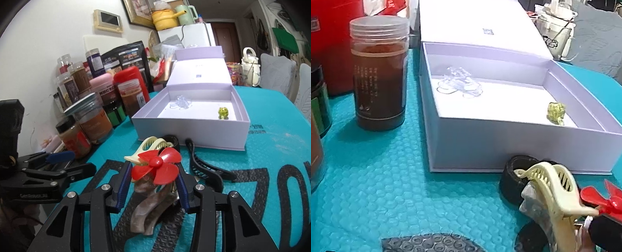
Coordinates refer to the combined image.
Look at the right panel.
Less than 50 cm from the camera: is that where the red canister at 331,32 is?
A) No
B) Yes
B)
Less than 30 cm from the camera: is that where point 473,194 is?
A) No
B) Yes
B)
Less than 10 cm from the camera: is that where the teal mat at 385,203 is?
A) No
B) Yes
A)
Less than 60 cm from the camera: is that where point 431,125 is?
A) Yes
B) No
A)
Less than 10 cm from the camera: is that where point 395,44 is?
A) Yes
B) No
B)
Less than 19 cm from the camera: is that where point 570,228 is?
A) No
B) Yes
B)
